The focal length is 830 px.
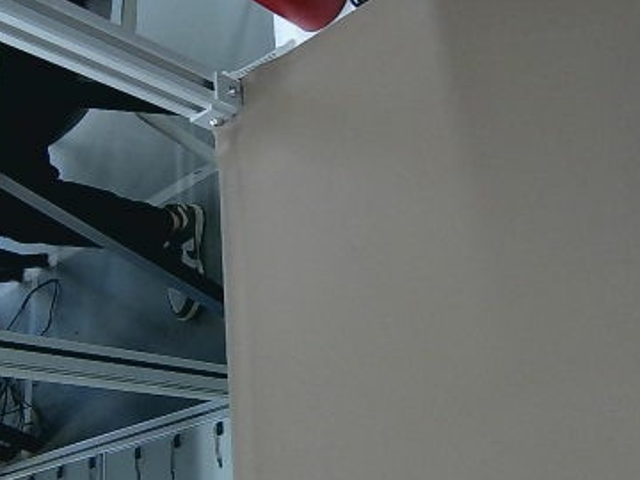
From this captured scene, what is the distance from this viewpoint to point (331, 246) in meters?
0.596

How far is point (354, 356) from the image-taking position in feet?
1.835

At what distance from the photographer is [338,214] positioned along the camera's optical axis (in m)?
0.598

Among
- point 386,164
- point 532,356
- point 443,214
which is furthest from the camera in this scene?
point 386,164

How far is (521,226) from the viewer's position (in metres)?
0.477

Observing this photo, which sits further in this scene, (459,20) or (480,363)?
(459,20)

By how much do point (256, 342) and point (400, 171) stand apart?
6.99 inches

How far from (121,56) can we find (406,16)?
8.80 inches

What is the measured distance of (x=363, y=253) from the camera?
57.2 centimetres

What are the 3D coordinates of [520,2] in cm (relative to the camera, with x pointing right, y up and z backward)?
(12.5, 14.9, -51.2)

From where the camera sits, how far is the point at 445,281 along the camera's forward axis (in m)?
0.512

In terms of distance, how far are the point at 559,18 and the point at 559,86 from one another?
44 millimetres

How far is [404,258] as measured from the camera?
1.777 ft

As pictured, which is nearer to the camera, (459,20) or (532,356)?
(532,356)

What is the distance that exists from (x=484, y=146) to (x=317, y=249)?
15.7 cm

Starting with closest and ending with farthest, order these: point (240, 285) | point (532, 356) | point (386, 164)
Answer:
point (532, 356) → point (386, 164) → point (240, 285)

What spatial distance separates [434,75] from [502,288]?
160mm

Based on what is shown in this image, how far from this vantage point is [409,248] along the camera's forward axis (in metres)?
0.541

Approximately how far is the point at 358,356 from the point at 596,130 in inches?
8.45

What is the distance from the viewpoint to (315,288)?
60.0 centimetres

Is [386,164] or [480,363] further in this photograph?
[386,164]

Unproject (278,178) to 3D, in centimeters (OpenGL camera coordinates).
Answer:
(-3.3, 4.8, -65.3)

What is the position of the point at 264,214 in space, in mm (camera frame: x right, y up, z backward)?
(-44, 20, -656)
